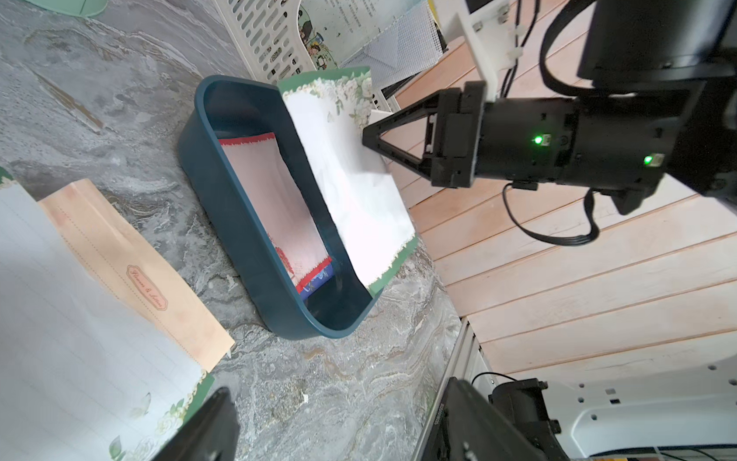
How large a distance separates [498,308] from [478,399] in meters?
0.67

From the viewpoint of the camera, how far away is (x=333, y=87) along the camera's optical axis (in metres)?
0.24

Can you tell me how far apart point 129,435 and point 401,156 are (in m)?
0.25

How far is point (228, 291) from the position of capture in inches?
9.69

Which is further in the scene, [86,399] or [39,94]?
[39,94]

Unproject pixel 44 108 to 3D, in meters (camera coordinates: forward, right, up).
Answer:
(0.183, -0.225, 0.079)

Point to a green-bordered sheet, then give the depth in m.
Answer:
[45,322], 0.131 m

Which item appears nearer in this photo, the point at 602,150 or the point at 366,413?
the point at 602,150

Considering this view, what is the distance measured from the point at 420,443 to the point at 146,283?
375mm

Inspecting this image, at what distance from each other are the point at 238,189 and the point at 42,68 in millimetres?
160

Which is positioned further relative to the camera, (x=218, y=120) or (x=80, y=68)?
(x=218, y=120)

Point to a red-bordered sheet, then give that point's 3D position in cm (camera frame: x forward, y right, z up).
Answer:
(271, 200), at (32.1, -11.1, 3.2)

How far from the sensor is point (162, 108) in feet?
0.85

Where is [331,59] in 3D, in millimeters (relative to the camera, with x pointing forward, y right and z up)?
(385, -52, 212)

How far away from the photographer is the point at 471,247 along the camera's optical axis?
692 mm

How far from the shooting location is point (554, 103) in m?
0.21

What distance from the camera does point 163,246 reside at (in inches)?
8.47

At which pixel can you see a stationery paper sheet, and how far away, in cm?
(349, 177), 24.8 cm

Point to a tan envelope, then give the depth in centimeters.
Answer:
(135, 268), 17.1 centimeters

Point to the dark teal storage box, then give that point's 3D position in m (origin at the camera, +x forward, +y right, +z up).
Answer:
[203,177], at (0.236, -0.140, 0.042)

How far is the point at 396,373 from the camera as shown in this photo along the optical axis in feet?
1.33

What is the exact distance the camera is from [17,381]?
120 millimetres
